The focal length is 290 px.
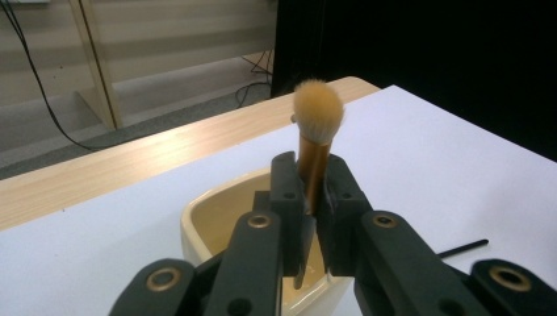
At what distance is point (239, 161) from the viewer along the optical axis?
354 mm

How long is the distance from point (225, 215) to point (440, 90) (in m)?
1.127

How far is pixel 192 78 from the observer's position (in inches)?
66.74

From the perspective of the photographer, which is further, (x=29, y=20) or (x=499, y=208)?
(x=29, y=20)

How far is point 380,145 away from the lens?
0.423 meters

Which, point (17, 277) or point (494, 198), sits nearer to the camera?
point (17, 277)

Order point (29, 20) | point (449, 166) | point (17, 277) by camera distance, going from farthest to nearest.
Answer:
point (29, 20), point (449, 166), point (17, 277)

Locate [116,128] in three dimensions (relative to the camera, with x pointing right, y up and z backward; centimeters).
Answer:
(-79.9, 14.5, -139.2)

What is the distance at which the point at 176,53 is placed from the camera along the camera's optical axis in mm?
1396

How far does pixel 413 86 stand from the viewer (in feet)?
3.729

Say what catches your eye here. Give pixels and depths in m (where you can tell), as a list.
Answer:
- cream cup [217,217]: 0.175 m
- fluffy makeup brush [317,132]

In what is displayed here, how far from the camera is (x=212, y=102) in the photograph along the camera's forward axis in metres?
1.748

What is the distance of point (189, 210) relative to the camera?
0.505 ft

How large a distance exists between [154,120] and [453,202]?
1489 millimetres

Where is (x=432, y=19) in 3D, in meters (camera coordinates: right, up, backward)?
(0.543, 0.489, -0.998)

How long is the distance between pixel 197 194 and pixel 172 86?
1477 millimetres

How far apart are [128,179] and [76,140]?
1248mm

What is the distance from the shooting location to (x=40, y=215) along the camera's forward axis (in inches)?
11.03
